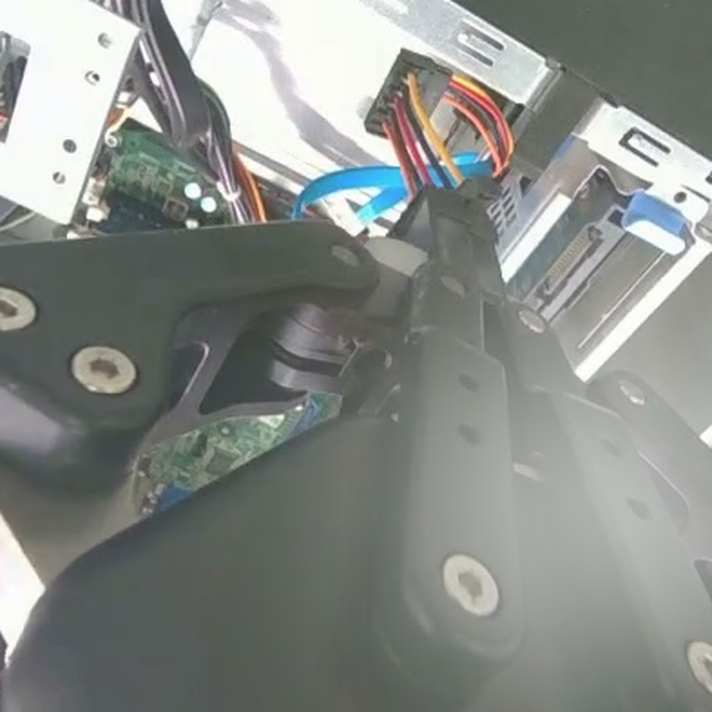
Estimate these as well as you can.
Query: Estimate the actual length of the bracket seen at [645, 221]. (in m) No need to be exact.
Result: 0.02
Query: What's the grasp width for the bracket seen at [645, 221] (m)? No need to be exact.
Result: 0.01
